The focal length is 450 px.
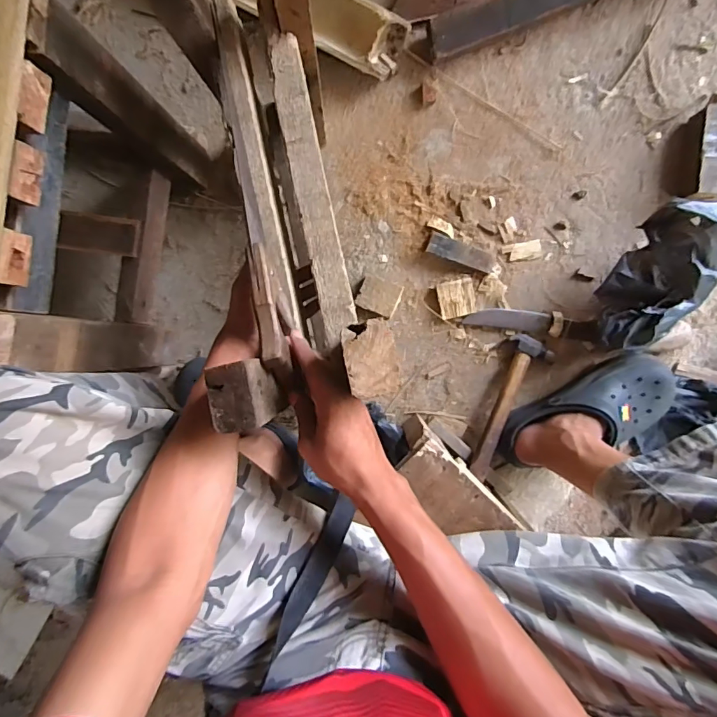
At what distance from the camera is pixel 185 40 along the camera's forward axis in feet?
1.446

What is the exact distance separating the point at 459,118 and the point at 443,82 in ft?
0.217

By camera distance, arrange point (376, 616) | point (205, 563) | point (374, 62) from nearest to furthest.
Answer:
1. point (205, 563)
2. point (376, 616)
3. point (374, 62)

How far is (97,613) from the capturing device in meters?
0.297

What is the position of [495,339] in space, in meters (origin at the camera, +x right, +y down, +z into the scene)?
(0.225, -0.033, 0.760)

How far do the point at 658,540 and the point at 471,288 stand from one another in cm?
43.1

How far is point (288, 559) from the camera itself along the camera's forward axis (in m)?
0.430

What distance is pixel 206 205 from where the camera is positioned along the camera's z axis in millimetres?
767

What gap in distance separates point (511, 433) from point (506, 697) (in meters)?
0.446

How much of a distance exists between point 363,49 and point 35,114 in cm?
54.5

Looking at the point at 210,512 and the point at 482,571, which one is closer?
the point at 210,512

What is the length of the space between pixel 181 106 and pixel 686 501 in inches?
36.25

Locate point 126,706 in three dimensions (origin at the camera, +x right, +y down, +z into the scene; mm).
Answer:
(-137, 204, 257)

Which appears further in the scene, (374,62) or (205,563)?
(374,62)

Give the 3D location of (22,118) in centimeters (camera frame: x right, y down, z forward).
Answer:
(-31.7, -22.6, 39.2)

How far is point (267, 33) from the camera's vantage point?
1.571ft

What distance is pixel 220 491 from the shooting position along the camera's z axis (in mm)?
384

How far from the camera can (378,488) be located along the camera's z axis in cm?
39.5

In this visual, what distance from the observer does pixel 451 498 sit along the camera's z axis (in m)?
0.555

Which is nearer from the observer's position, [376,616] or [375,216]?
[376,616]

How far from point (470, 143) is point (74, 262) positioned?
722mm

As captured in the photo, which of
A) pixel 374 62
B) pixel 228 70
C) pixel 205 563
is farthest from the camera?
pixel 374 62

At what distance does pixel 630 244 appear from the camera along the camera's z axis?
748 mm
